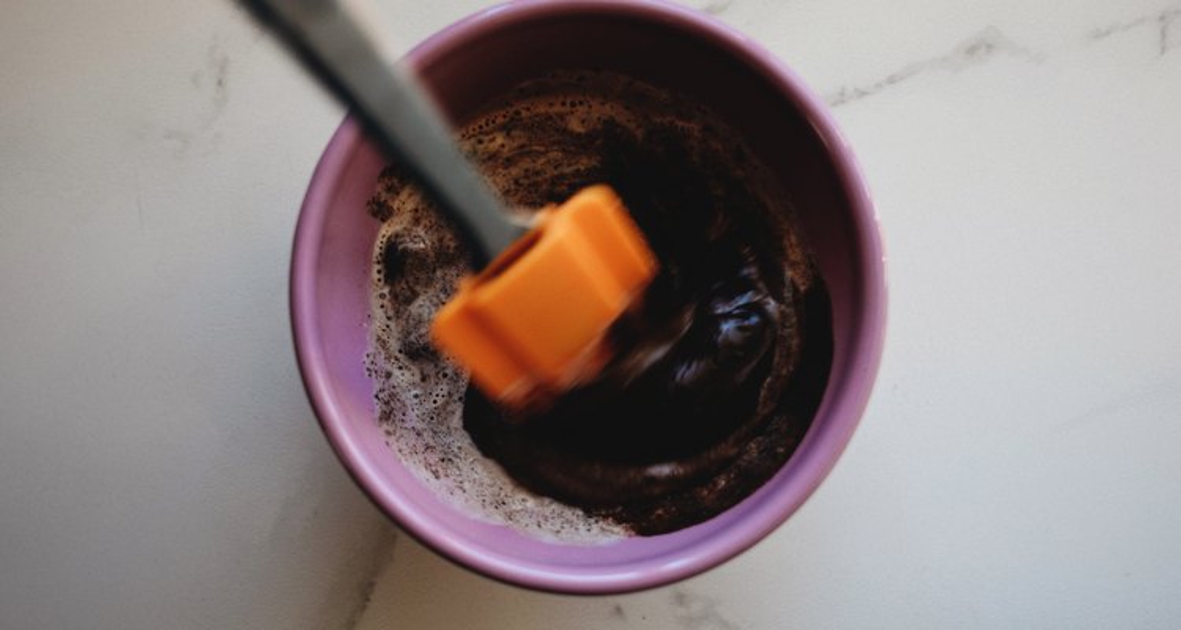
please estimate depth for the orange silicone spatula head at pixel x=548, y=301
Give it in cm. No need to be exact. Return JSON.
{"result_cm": 33}

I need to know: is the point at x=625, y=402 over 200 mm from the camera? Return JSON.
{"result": true}

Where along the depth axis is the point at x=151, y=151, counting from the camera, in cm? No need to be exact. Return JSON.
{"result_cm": 39}

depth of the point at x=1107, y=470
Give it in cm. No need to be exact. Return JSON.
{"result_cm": 40}

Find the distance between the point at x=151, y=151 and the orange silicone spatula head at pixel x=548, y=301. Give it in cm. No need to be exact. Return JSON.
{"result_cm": 12}

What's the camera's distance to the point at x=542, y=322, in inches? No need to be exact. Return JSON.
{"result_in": 13}

